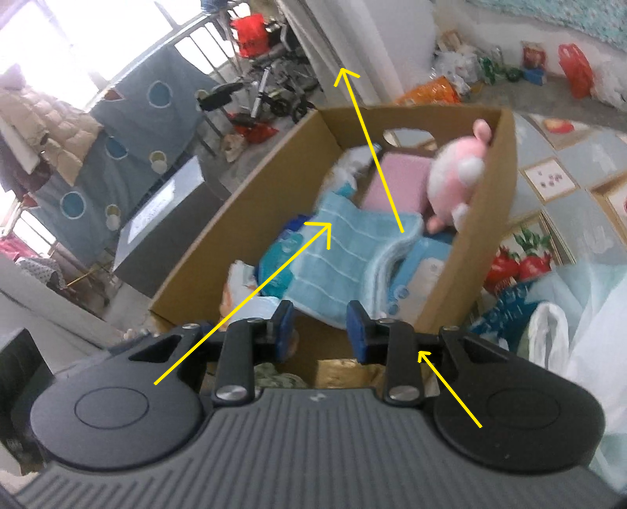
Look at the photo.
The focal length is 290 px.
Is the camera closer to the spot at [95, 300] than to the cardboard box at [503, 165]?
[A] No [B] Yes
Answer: A
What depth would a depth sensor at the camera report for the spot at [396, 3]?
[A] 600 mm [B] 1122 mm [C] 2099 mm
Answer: B
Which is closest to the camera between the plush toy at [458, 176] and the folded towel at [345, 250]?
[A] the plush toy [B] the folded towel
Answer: A
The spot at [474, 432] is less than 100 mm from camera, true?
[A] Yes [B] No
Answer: A
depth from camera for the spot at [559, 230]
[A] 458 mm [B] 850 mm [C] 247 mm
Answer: C
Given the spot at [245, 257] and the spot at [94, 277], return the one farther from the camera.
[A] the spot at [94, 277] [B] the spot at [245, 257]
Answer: A
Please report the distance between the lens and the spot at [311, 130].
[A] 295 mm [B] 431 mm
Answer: B
